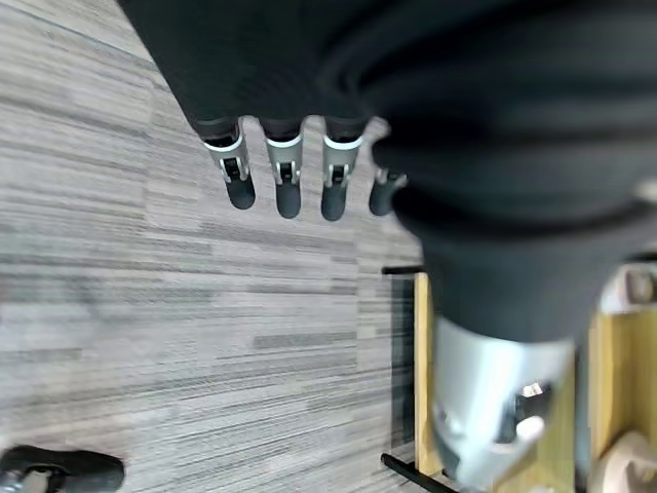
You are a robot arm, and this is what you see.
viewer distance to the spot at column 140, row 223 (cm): 56
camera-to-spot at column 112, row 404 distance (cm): 54
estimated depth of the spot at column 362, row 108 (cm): 7
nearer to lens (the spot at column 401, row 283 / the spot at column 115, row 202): spot at column 115, row 202
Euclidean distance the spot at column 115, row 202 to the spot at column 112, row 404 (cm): 34
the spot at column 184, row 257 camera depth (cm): 61
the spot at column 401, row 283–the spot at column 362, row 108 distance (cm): 100
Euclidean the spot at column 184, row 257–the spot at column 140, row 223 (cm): 9
